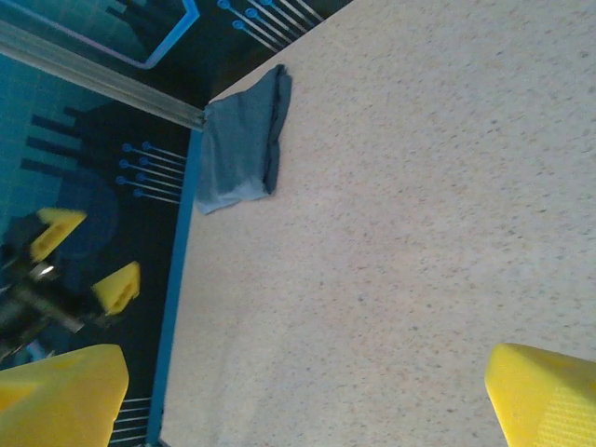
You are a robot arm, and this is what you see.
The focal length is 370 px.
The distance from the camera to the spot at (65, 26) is 62.7 cm.
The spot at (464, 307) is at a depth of 32.1 cm.
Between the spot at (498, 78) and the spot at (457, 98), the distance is 4.0 cm.
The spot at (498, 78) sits 33.9 cm from the camera.
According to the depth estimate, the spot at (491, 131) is 33.4 cm from the camera.
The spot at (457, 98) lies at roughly 36.6 cm from the camera.
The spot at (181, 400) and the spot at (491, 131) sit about 64.3 cm from each other.
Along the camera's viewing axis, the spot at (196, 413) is 60.7 cm out.
